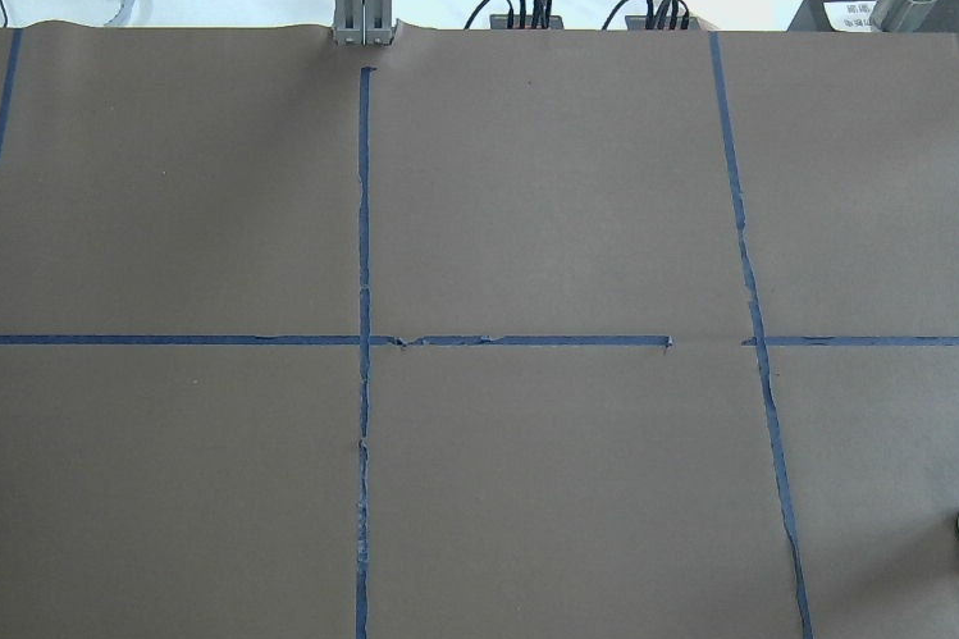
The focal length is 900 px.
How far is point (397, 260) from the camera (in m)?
0.932
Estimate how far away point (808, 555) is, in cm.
82.3
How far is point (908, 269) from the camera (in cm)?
93.2
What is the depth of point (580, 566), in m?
0.819
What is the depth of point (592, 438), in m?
0.861
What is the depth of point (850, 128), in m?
0.989
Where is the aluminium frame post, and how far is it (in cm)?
(361, 16), 99.0 cm
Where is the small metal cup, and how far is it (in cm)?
(893, 12), 107.8 cm
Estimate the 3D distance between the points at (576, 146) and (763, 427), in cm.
36.7
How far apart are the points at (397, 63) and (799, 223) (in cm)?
47.6
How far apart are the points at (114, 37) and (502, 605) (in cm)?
77.8
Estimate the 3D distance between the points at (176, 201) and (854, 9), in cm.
85.6
